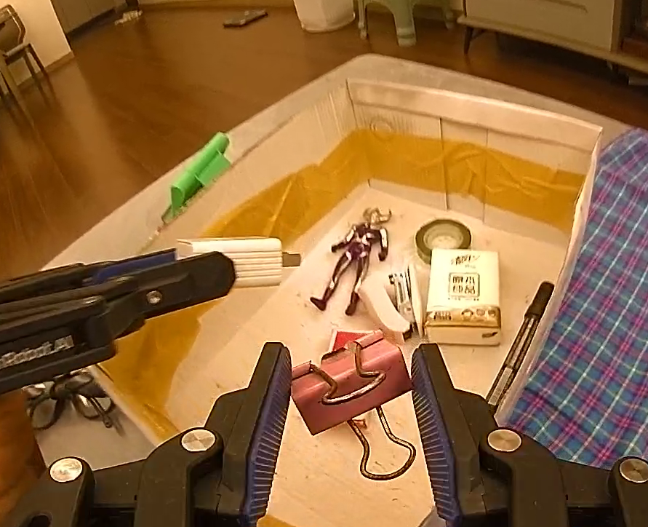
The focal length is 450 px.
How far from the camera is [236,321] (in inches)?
14.17

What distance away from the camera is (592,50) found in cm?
117.8

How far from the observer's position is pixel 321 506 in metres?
0.251

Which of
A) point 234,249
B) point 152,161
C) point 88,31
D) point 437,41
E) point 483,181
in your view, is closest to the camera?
point 234,249

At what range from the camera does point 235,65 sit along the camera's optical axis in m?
2.082

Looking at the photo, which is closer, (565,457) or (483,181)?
(565,457)

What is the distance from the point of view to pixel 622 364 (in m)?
0.261

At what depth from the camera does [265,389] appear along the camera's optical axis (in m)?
0.098

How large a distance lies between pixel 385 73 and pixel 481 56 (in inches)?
49.30

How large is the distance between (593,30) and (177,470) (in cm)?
159.4

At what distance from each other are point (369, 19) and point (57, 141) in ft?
6.010

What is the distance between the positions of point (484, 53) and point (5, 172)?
253.4 centimetres

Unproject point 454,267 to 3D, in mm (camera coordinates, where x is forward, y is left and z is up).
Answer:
(322, -96, -3)

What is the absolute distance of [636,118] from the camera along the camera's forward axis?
3.778 ft

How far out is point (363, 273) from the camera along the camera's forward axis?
0.364 meters

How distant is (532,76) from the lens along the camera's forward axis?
4.729ft

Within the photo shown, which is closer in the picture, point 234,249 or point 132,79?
point 234,249

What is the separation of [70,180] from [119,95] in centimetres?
82.4

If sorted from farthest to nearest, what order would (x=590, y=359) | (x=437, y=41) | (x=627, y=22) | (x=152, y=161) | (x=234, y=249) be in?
(x=437, y=41) > (x=152, y=161) > (x=627, y=22) > (x=590, y=359) > (x=234, y=249)

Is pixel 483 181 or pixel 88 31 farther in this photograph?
pixel 88 31

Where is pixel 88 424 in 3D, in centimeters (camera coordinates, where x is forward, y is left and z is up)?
(32.8, 20.2, -13.8)

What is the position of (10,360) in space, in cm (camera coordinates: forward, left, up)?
(10.2, 8.9, -2.9)

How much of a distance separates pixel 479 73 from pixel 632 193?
4.494 feet
